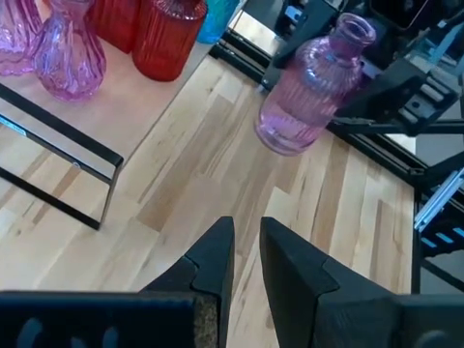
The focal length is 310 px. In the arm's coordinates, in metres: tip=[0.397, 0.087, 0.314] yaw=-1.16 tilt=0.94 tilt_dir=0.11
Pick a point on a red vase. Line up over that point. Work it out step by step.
Red vase: at (172, 18)
Where the gripper would land: (130, 321)
Gap right in the image: about -0.024 m (measured parallel to the ground, though from here the point appears right of the landing spot)
Gap up in the image: about 0.234 m
Image right, in the arm's axes = (cos(yaw), sin(yaw)) = (cos(-1.16), sin(-1.16)) = (0.399, -0.917)
Image up, in the arm's axes = (-sin(yaw), cos(yaw)) = (0.917, 0.399)
Move = gap right * image right + gap up * image up = -0.024 * (0.399, -0.917) + 0.234 * (0.917, 0.399) = (0.205, 0.115) m
New position = tip + move = (0.397, 0.087) + (0.205, 0.115) = (0.602, 0.202) m
Length of the move = sqrt(0.205^2 + 0.115^2) = 0.235 m
Already lined up (within 0.02 m)? 0.235 >= 0.02, so no
